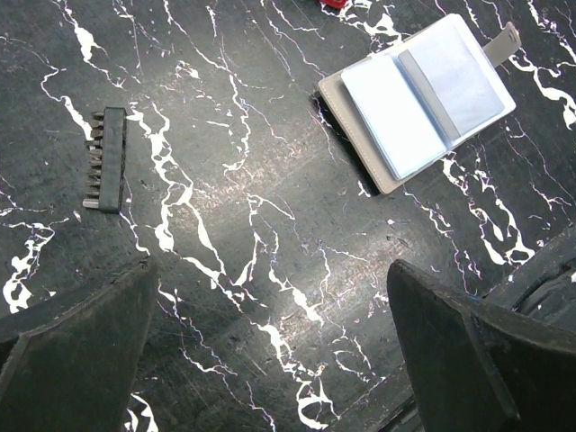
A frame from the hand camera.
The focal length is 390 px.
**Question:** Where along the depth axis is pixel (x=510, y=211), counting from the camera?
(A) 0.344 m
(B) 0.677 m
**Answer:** (A) 0.344 m

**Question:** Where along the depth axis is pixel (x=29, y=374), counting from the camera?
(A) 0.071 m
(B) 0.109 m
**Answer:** (A) 0.071 m

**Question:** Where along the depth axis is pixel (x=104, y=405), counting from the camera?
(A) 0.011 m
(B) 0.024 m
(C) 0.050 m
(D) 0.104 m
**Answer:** (D) 0.104 m

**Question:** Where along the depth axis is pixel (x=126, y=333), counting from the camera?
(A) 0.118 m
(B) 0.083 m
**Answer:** (A) 0.118 m

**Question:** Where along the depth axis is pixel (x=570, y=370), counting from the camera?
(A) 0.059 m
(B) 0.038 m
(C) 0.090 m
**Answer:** (A) 0.059 m

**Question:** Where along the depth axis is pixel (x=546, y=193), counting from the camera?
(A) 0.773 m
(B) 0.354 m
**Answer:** (B) 0.354 m

